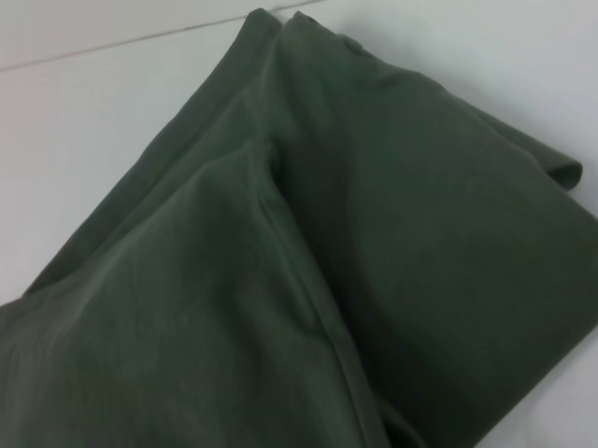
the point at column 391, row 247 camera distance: 24.2 cm
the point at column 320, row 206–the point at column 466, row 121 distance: 7.4 cm
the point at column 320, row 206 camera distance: 26.0 cm
